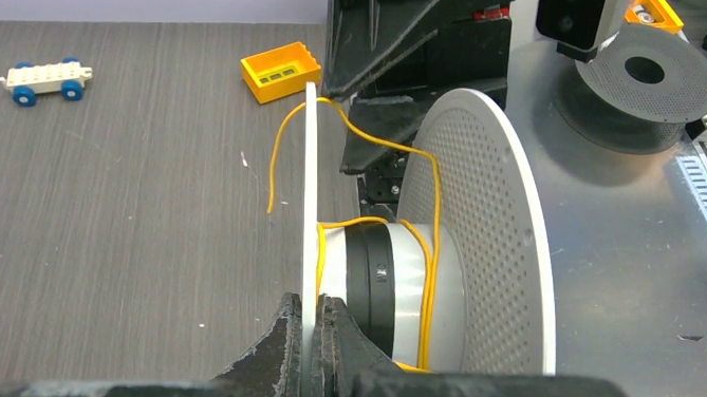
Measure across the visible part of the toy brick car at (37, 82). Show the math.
Actual size ~ 11.6 cm
Opposite edges: (4, 86), (91, 77)
Size in the image = sqrt((91 - 4)**2 + (86 - 77)**2) = 87 px
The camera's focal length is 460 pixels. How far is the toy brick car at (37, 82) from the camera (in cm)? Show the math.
Distance = focal length * actual size / size in the image = 460 * 11.6 / 87 = 61.3 cm
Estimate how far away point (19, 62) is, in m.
0.69
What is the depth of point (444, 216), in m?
0.19
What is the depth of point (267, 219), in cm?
58.3
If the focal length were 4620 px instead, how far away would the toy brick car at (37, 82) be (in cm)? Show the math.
Distance = focal length * actual size / size in the image = 4620 * 11.6 / 87 = 616.0 cm
